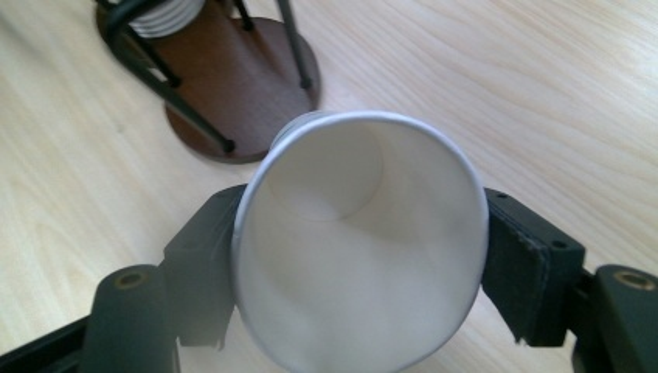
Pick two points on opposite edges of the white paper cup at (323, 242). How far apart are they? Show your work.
True size ≈ 6.2 cm
Opposite edges: (233, 242), (486, 242)
Apparent size = 486 − 233 = 253 px
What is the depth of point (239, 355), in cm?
19.1
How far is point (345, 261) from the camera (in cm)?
12.5
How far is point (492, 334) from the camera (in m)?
0.180
